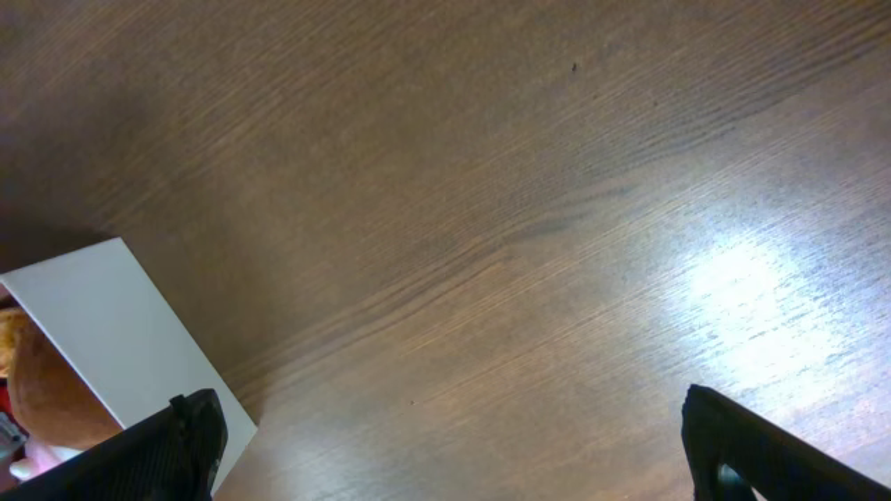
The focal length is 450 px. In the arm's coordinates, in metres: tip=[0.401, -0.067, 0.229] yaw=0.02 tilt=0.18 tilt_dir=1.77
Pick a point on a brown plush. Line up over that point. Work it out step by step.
Brown plush: at (60, 412)
Going straight down, the gripper lands at: (454, 215)
Gap right in the picture: about -0.266 m
Gap up in the picture: about -0.126 m
Picture right, in the arm's axes = (cos(yaw), sin(yaw)) = (cos(0.02), sin(0.02)) = (1.000, 0.020)
Picture up, in the arm's axes = (-sin(yaw), cos(yaw)) = (-0.020, 1.000)
Move = gap right * picture right + gap up * picture up = -0.266 * (1.000, 0.020) + (-0.126) * (-0.020, 1.000) = (-0.263, -0.131) m
Goal = tip + move = (0.401, -0.067) + (-0.263, -0.131) = (0.138, -0.198) m
Distance to move = sqrt((-0.263)^2 + (-0.131)^2) = 0.294 m
Already lined up (within 0.02 m)? 0.294 >= 0.02, so no
